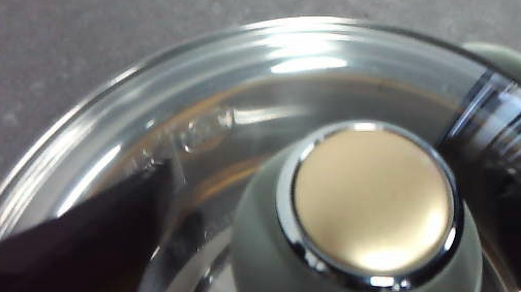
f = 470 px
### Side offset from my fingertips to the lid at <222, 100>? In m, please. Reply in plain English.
Lining my fingers up with the lid at <222, 100> takes a sideways move of 0.048 meters left.

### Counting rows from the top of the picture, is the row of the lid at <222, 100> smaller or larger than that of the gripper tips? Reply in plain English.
The row number is smaller for the lid at <222, 100>.

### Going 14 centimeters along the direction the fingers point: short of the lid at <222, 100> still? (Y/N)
N

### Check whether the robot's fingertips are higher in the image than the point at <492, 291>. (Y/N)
Y.

